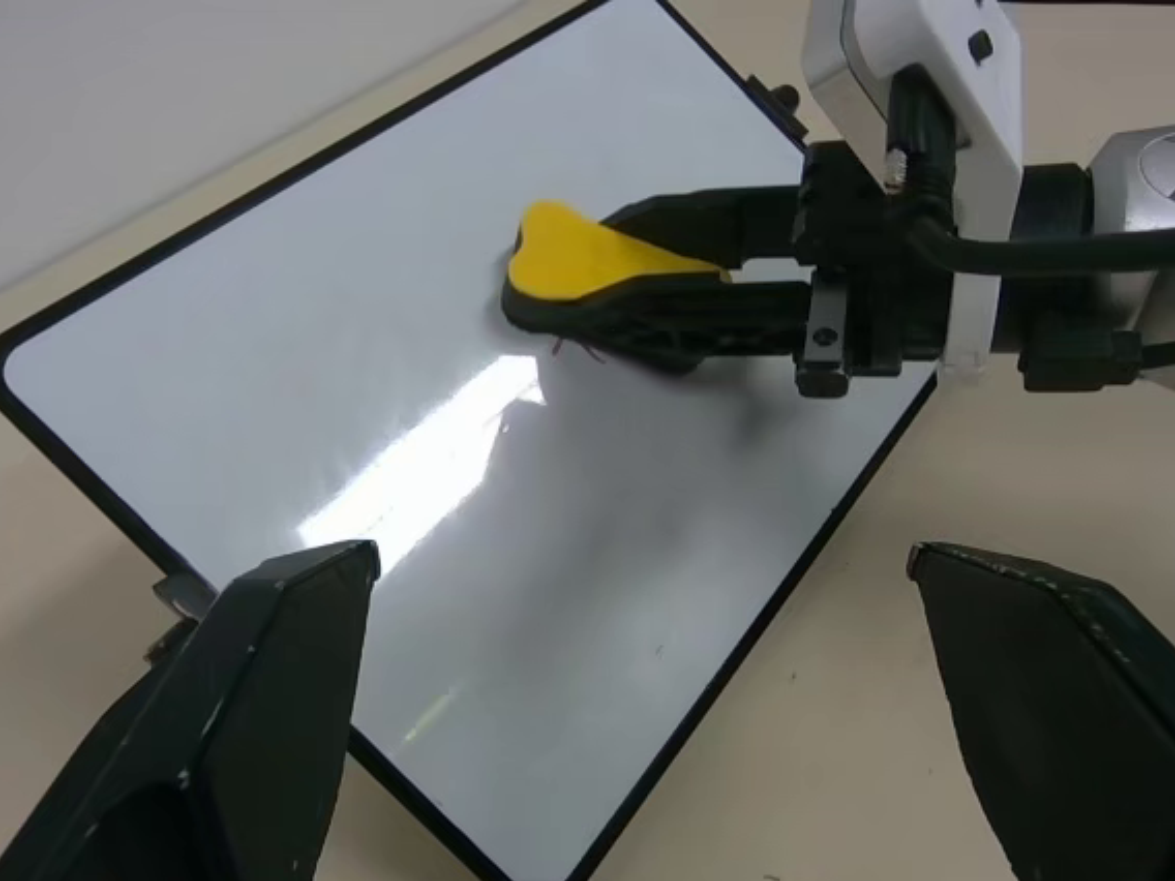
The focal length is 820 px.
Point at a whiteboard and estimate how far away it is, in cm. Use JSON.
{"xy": [313, 377], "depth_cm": 21.2}
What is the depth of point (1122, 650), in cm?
6.8
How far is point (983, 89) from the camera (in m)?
0.166
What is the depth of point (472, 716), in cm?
20.7
